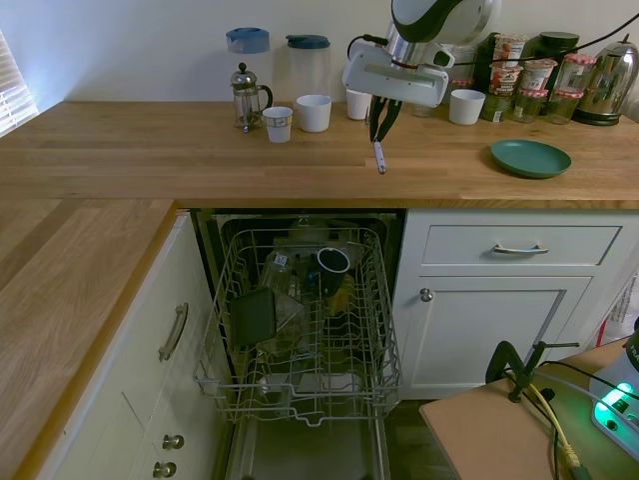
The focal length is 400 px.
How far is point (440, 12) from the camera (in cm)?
53.4
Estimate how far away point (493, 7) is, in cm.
59.1
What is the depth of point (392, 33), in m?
0.690
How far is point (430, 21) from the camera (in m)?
0.546
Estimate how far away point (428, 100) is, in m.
0.774
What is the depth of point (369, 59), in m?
0.715
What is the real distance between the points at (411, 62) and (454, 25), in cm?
13.4
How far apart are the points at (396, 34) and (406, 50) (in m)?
0.032
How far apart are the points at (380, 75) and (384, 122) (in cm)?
9.7
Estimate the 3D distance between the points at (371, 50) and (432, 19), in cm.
18.2
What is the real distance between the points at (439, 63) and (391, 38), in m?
0.099
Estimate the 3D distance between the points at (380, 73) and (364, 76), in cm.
3.1
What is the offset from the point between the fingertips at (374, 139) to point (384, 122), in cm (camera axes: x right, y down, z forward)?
1.5, -2.6, -3.4
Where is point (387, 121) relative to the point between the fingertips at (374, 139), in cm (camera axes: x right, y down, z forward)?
2.1, -2.8, -3.5
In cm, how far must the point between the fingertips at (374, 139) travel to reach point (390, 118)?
5.7
